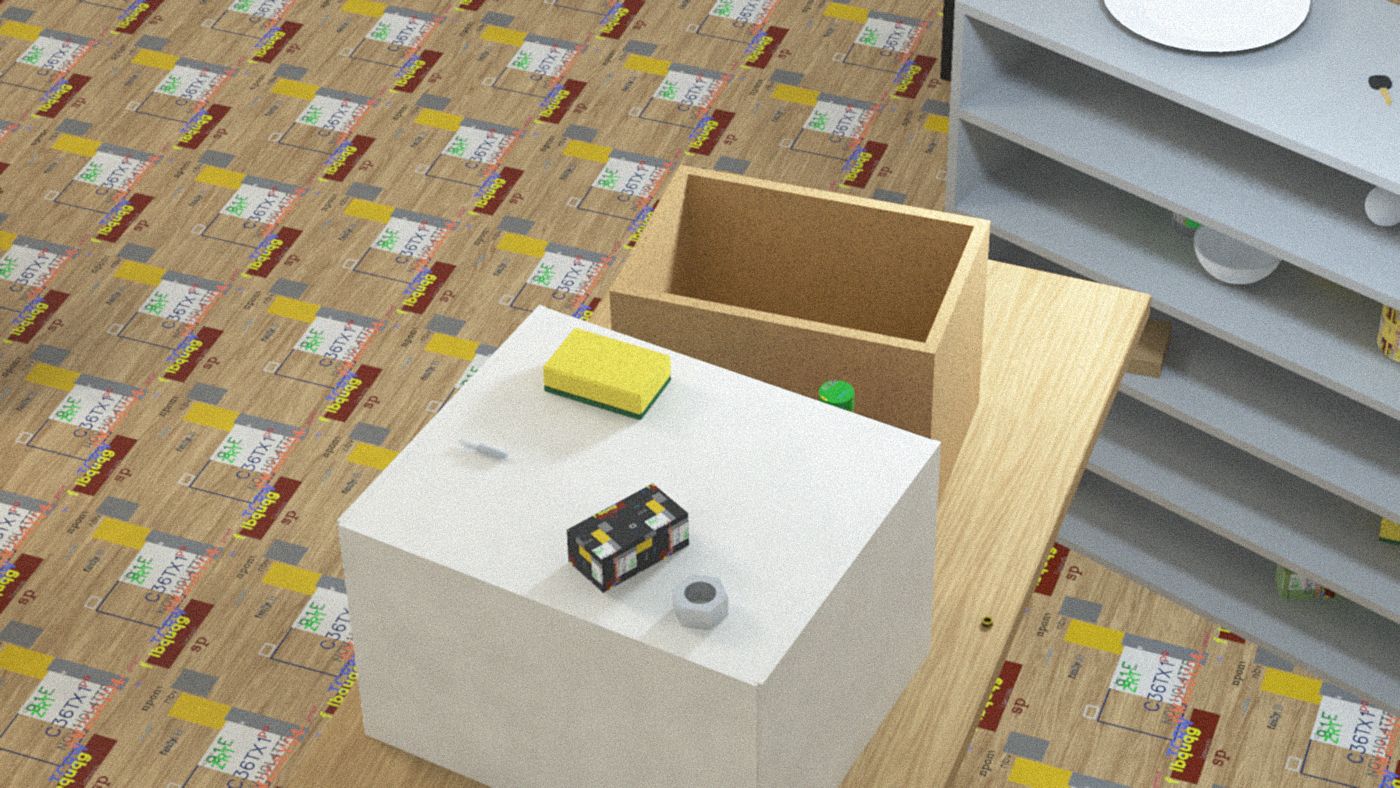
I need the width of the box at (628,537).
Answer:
Probably around 6 cm.
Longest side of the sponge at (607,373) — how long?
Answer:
close to 10 cm
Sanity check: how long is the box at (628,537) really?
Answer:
That's around 10 cm.
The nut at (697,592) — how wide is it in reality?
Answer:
Approximately 4 cm.
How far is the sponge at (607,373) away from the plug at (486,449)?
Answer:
12 cm or so.
